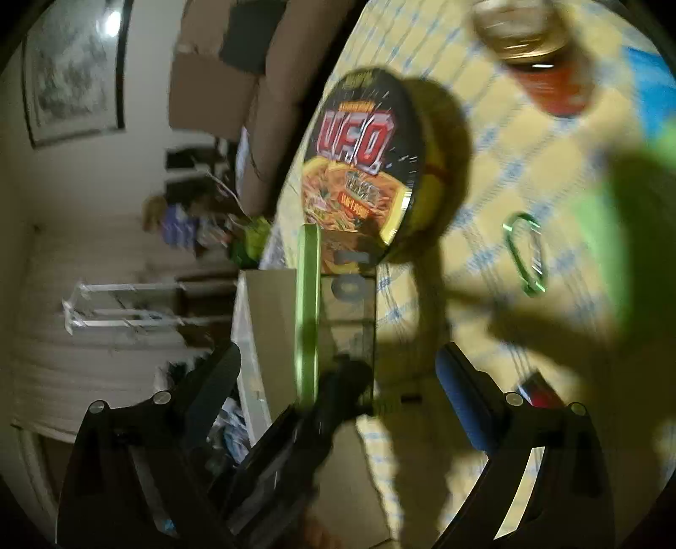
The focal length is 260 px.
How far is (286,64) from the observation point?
0.579 meters

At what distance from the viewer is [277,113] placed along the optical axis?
2.262 ft

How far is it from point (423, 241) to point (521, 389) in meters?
0.100

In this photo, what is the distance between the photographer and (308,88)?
648 mm

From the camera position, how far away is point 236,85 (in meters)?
0.888

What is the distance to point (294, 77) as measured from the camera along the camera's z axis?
0.607 m

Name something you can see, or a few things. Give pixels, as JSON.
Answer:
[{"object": "gold-topped can", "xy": [520, 29]}, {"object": "UFO noodle bowl", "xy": [364, 143]}, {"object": "green carabiner", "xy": [523, 254]}]

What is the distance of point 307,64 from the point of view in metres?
0.580

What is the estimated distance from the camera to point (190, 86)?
82.2 centimetres

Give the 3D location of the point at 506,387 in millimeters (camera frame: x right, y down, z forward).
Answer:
(82, 53, 97)

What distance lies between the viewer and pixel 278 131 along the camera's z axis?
0.734 metres

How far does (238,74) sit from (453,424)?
1341 mm

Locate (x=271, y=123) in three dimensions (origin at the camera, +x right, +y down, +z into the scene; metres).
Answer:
(-0.206, -0.488, 0.712)
